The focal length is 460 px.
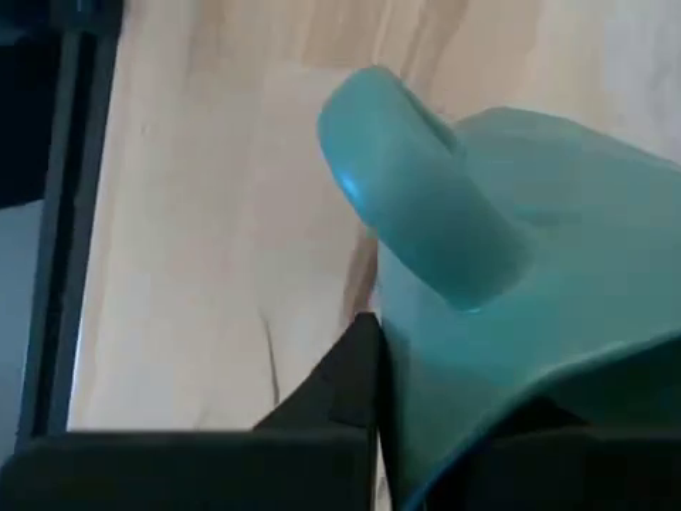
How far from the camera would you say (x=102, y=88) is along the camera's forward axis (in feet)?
0.56

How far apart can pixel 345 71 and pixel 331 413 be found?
0.14 metres

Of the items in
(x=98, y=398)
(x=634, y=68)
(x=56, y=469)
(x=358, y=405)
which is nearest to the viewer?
(x=56, y=469)

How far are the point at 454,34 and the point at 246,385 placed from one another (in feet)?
0.51

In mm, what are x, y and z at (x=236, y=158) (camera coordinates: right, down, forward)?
(-39, -36, 172)

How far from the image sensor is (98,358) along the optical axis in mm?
191

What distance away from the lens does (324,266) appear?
17.7 cm

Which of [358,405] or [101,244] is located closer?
[358,405]

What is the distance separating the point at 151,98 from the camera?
170 millimetres

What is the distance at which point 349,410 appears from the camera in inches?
2.41

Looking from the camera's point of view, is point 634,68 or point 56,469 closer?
point 56,469

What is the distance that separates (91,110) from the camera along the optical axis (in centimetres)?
17.2

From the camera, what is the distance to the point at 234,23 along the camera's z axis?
0.16m

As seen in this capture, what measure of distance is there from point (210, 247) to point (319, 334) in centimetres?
5.4

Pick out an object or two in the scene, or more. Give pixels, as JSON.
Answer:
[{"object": "teal mug", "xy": [582, 270]}, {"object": "handle", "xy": [429, 202]}]

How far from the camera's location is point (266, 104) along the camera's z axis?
0.552 feet

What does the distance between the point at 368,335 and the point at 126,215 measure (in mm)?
129

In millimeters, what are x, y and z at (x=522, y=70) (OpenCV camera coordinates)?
(65, -66, 161)
